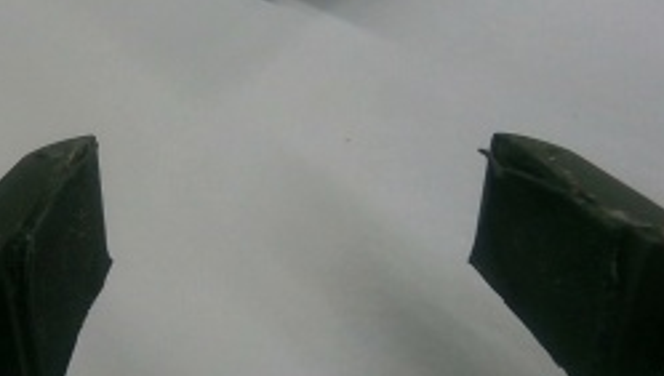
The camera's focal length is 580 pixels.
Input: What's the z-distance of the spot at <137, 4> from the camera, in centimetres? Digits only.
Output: 23.4
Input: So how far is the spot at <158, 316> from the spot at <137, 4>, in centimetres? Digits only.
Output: 14.1
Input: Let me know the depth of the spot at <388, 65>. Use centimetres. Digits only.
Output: 18.8
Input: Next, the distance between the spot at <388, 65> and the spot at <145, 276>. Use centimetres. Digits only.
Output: 9.9
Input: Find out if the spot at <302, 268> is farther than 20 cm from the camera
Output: no
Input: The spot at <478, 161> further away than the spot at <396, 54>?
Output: no
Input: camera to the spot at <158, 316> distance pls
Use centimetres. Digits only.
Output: 15.5
